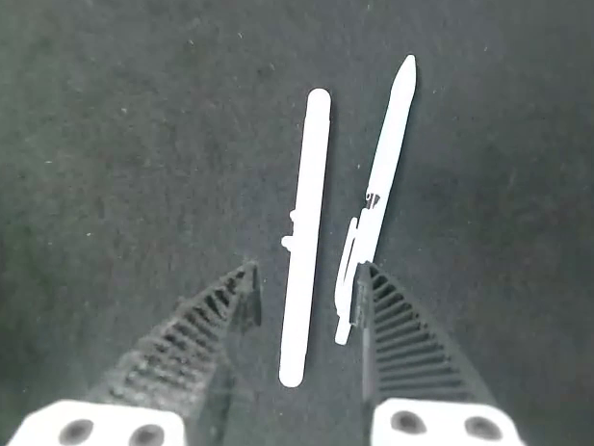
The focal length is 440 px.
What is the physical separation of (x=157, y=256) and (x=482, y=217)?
0.539 feet

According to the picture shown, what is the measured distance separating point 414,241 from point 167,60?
158mm

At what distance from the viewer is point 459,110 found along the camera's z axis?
225 millimetres

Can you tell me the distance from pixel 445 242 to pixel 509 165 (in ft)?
0.169

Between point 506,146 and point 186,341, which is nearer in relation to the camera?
point 186,341

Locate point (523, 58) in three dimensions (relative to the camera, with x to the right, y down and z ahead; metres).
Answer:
(0.117, -0.085, 0.227)

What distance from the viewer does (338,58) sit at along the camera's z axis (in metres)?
0.228

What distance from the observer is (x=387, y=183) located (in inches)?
8.60

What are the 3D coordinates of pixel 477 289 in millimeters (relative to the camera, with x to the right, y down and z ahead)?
(89, 33, 218)

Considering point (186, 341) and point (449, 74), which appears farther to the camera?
point (449, 74)

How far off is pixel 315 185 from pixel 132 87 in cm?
10.8

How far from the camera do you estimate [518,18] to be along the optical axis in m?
0.229

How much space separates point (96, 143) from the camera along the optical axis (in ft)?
0.734

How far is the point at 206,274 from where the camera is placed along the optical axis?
0.218 meters

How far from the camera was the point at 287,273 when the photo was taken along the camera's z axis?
0.218 meters

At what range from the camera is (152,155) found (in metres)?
0.223
